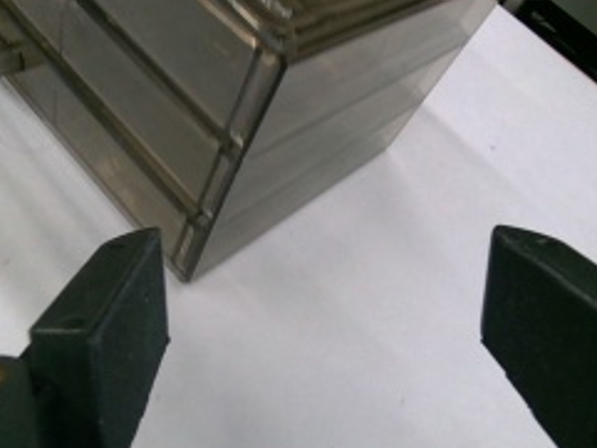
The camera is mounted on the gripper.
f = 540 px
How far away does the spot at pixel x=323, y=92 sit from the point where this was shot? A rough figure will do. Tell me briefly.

6 inches or so.

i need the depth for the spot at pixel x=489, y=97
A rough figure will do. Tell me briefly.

About 13 inches from the camera.

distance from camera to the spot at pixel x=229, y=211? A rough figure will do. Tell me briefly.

6 inches, roughly.

